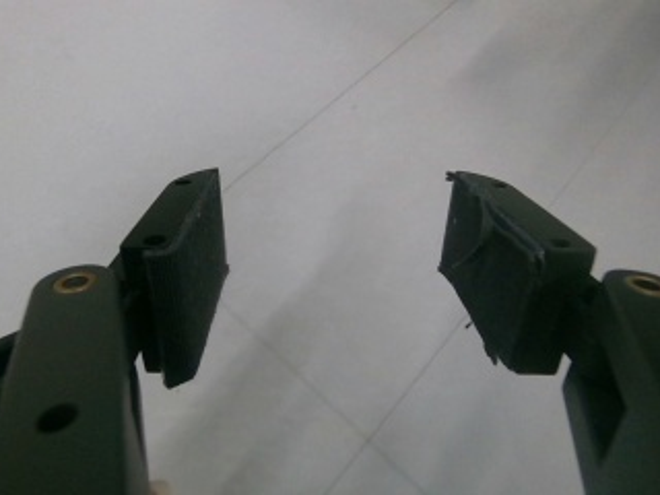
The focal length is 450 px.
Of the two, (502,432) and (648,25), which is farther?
(648,25)

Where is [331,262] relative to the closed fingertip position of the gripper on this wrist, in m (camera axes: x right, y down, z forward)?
(0.001, 0.010, 0.044)

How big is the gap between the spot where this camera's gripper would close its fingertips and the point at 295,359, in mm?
49

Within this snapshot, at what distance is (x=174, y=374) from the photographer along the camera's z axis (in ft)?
0.278

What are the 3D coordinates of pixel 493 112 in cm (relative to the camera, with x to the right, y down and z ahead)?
(6.7, -5.5, 18.6)

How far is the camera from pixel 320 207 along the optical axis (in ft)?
0.532

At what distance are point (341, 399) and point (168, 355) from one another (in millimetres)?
64

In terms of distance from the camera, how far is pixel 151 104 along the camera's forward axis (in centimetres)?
18.1

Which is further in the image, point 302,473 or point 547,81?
point 547,81

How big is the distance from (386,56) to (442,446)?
0.158 metres

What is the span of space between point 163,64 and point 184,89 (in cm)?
1.8

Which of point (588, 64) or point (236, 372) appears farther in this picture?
point (588, 64)

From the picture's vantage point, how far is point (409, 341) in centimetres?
14.0

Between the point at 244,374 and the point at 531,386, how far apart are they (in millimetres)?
85

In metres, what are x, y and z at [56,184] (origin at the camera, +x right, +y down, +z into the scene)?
(-0.102, -0.023, 0.161)

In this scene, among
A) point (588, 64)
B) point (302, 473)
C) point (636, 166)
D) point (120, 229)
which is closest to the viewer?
point (302, 473)

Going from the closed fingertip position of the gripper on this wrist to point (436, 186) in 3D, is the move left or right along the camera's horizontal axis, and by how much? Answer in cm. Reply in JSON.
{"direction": "right", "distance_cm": 4.0}

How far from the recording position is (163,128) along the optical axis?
0.176 meters

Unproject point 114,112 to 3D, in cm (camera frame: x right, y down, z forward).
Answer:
(-8.8, -5.5, 17.8)

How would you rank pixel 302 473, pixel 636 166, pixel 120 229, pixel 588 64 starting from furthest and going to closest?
pixel 588 64, pixel 636 166, pixel 120 229, pixel 302 473

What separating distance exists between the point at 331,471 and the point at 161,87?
0.161m

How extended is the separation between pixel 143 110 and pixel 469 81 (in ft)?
0.451

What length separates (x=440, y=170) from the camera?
17.2cm

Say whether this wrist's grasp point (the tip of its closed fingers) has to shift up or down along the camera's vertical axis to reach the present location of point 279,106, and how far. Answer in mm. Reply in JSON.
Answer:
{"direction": "up", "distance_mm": 54}

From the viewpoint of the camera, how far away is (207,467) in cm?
12.1

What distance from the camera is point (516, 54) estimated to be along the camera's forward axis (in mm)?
203

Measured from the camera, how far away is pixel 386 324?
143mm
